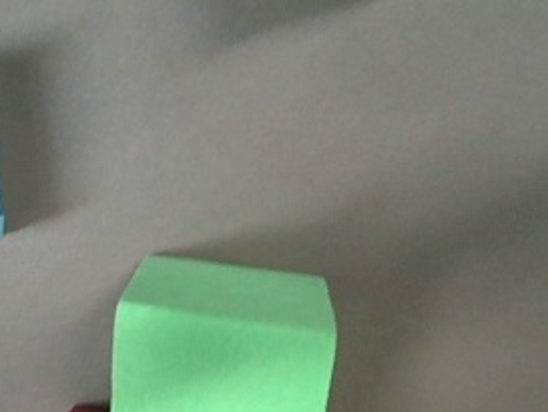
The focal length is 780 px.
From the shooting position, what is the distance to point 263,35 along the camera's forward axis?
0.821 feet

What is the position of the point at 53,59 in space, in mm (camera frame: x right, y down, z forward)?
(-73, -49, 253)

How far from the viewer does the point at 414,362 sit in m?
0.27

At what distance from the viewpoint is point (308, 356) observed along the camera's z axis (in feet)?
0.68

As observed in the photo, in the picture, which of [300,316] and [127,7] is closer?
[300,316]

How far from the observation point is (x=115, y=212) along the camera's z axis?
0.856 feet

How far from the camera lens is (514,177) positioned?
0.839 feet

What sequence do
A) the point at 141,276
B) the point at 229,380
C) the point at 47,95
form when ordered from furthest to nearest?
the point at 47,95, the point at 141,276, the point at 229,380

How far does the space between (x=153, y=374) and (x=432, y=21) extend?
13.6 centimetres

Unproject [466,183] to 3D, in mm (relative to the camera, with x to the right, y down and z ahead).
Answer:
(60, -7, 256)

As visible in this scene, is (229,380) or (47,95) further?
(47,95)

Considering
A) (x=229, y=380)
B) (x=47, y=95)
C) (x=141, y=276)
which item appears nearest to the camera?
(x=229, y=380)

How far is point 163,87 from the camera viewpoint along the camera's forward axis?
254 millimetres

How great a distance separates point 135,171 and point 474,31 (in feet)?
0.38

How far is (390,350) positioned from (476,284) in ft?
0.12

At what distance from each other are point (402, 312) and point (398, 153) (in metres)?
0.05

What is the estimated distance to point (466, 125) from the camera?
0.832 ft

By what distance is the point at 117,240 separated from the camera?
26.3 centimetres

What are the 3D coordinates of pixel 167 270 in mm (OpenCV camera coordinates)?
(-34, 21, 247)

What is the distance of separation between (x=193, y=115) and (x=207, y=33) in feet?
0.09

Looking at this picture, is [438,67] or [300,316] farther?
[438,67]

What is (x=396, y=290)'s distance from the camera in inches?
10.35

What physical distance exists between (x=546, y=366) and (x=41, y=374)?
173 millimetres
